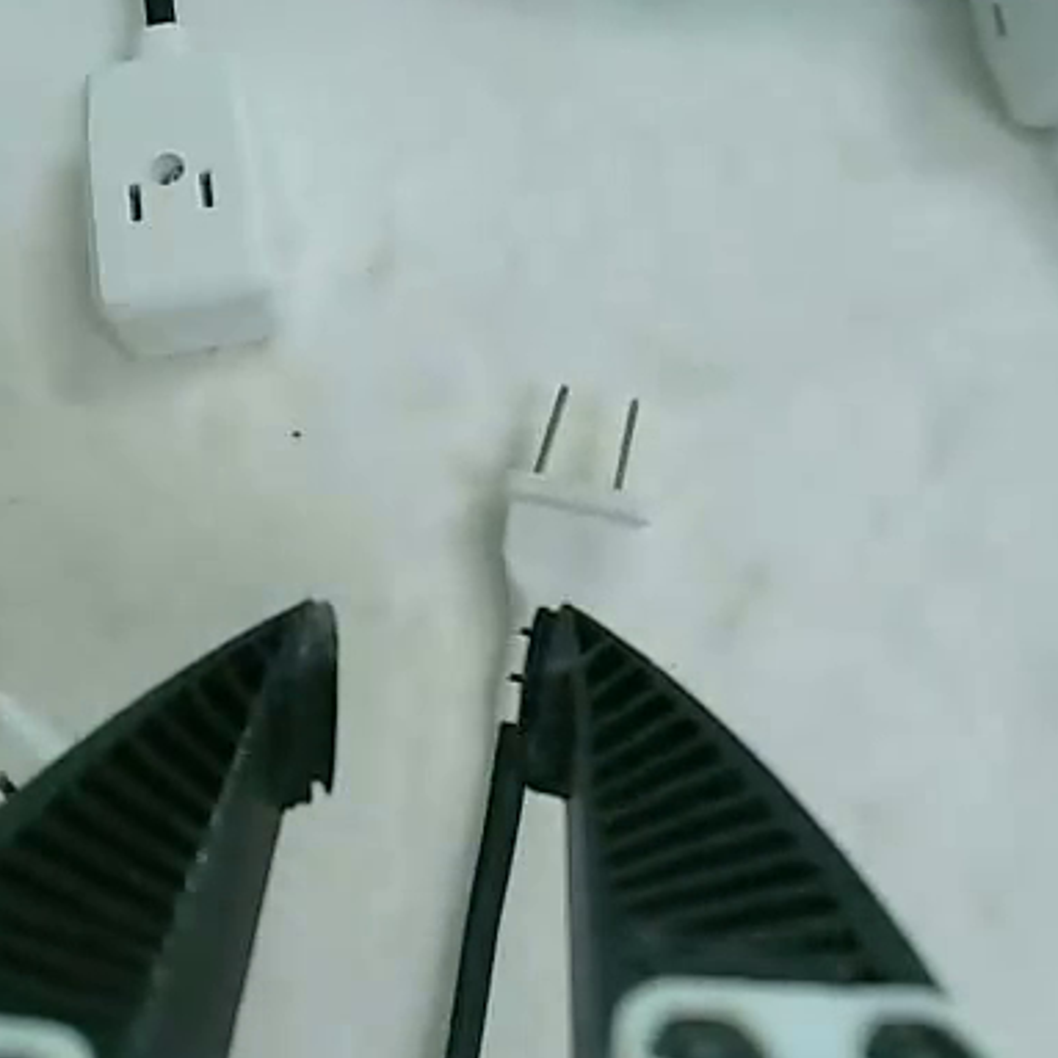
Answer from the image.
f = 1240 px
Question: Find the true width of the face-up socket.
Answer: 0.027 meters

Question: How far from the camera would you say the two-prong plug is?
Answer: 0.201 meters

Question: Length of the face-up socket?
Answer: 0.053 meters

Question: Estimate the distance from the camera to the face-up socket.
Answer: 0.206 meters

